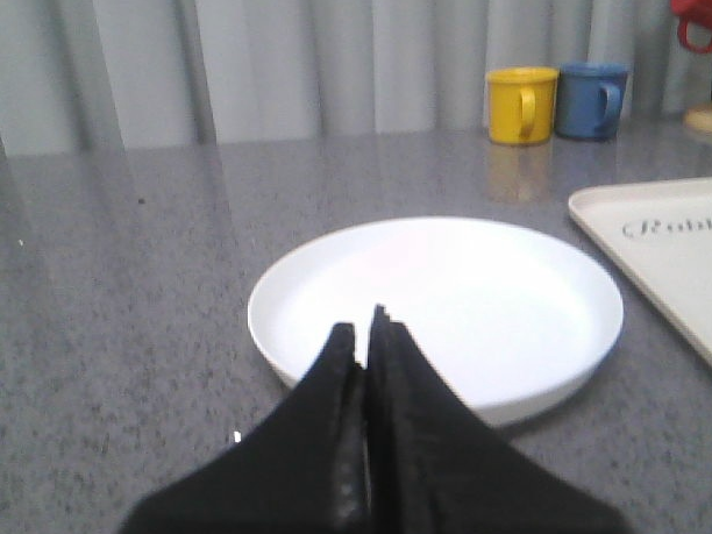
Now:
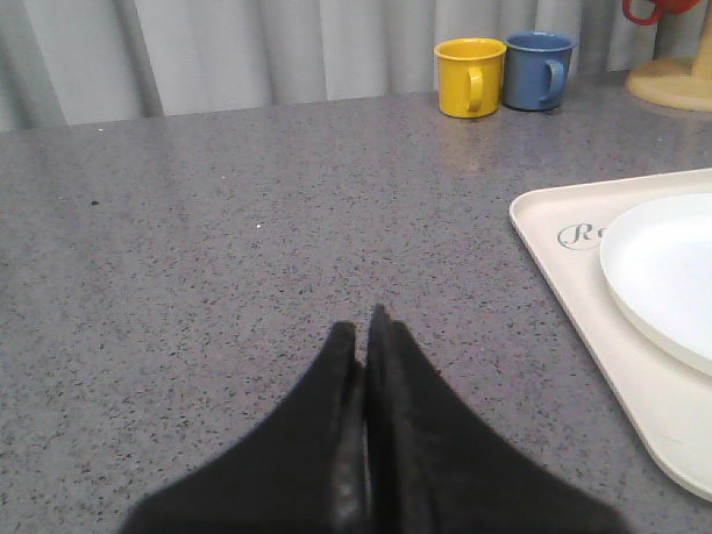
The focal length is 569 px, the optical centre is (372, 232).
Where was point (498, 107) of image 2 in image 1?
[550, 135]
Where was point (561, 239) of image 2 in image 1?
[627, 231]
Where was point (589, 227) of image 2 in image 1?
[657, 222]
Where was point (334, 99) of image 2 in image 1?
[383, 132]
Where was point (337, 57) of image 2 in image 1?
[388, 91]
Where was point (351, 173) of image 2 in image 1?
[398, 183]
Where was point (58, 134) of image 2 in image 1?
[115, 156]
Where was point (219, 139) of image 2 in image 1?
[267, 159]
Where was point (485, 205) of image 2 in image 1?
[540, 206]
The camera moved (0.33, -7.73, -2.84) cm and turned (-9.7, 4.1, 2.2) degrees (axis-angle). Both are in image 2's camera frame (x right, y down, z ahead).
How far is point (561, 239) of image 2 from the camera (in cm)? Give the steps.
Same point in image 1: (627, 231)
Lens distortion: small
Corrected for the turn = (627, 231) rotated by (9.7, -4.1, -2.2) degrees = (581, 126)
Shift in y = 126 - 239 = -113 px
Pixels from centre = 126 - 232 = -106 px
Depth = (focal length * move down - pixels from centre * move ahead) / shift = (569 * (-7.73) - (-106) * (-2.84)) / (-113) = (-4398.37 - 301.04) / (-113) = -4699.41 / (-113) = 41.6 cm
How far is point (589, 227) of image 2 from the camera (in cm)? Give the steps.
Same point in image 1: (657, 222)
Lens distortion: small
Corrected for the turn = (657, 222) rotated by (9.7, -4.1, -2.2) degrees = (610, 116)
Shift in y = 116 - 227 = -111 px
Pixels from centre = 116 - 232 = -116 px
Depth = (focal length * move down - pixels from centre * move ahead) / shift = (569 * (-7.73) - (-116) * (-2.84)) / (-111) = (-4398.37 - 329.44) / (-111) = -4727.81 / (-111) = 42.6 cm
